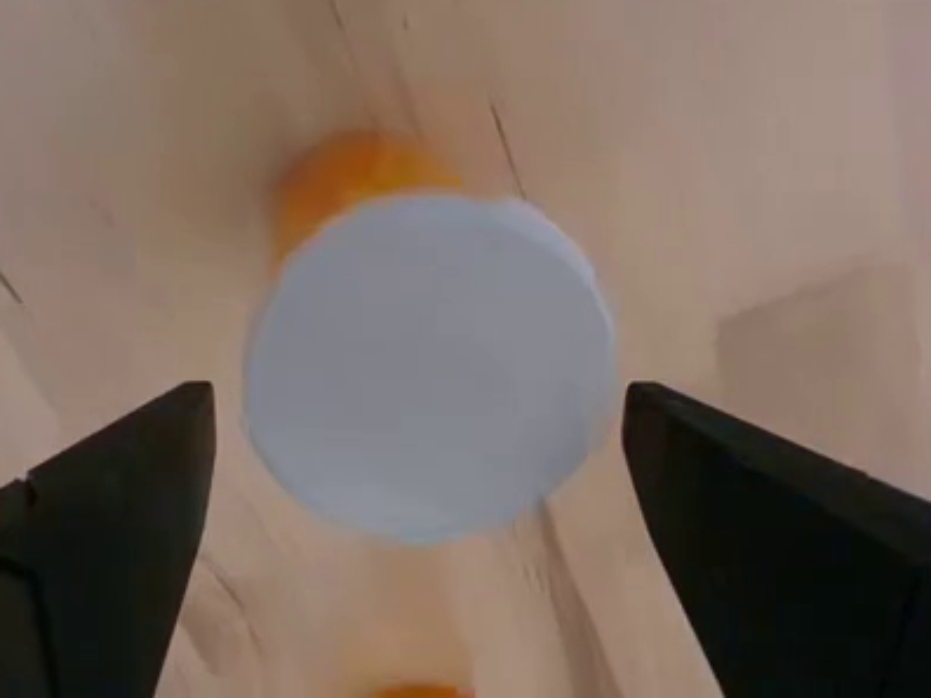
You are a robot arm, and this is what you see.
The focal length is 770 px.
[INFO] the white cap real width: 1.7in
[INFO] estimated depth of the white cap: 3.6in
